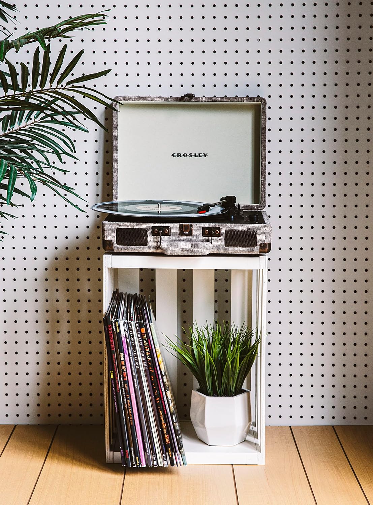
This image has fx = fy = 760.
A string stretched from the white wooden crate @ column 202, row 311 to the white hexagonal planter @ column 221, row 417 would measure 0.26 metres.
From the tweed fabric case @ column 194, row 242 to the turntable lid @ column 190, row 149 it is 0.30 metres.
The camera depth at the tweed fabric case is 1.52 metres.
Looking through the camera, the white hexagonal planter is about 1.62 metres away.
